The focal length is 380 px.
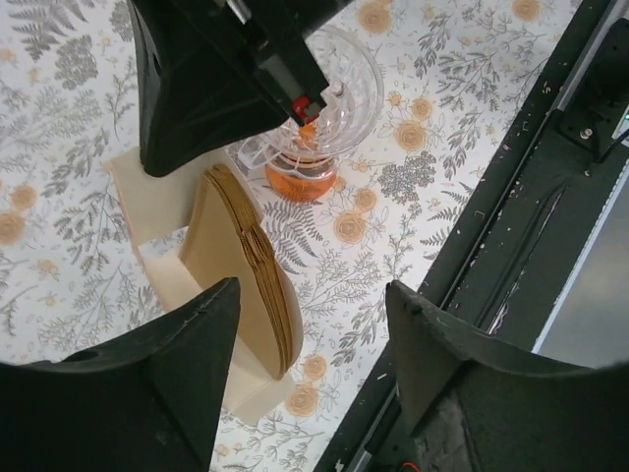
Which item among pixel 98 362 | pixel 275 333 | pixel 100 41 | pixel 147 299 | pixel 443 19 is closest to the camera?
pixel 98 362

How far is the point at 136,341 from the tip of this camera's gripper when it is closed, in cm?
7.5

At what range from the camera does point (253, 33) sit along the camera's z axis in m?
0.14

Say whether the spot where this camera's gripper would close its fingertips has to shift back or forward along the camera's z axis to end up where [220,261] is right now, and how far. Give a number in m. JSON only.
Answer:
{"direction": "forward", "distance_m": 0.090}

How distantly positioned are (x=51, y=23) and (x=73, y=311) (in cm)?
36.5

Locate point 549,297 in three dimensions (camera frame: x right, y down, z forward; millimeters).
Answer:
(300, 74, 487)

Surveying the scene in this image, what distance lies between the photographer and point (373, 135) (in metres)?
0.50

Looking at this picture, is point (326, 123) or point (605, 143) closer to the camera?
point (326, 123)

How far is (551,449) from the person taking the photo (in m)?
0.05

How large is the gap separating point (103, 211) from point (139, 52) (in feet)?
1.16

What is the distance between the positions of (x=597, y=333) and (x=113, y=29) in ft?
2.42

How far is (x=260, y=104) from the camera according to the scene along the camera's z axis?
0.18m

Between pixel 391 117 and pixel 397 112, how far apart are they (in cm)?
1.1

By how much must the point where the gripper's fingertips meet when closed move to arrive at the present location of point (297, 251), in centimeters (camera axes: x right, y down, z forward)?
(-2.1, -0.5, 32.4)

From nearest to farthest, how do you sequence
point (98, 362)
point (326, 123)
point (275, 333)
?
point (98, 362) → point (275, 333) → point (326, 123)

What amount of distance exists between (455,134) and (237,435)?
0.47 meters

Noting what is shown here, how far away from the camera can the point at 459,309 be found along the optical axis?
1.578 feet

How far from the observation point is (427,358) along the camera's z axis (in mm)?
94

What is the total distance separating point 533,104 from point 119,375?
0.61 meters

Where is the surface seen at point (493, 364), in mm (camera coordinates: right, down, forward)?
(33, 23, 70)

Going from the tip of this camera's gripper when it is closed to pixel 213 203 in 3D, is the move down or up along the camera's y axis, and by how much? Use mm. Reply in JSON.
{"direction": "up", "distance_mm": 40}

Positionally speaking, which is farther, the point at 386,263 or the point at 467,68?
the point at 467,68

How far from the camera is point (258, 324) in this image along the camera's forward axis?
24.6cm

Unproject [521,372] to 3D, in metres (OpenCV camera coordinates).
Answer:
(0.034, 0.022, 0.063)

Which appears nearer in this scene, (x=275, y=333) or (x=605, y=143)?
(x=275, y=333)

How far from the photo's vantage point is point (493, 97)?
51.8cm

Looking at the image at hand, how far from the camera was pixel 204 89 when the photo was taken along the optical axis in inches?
6.50
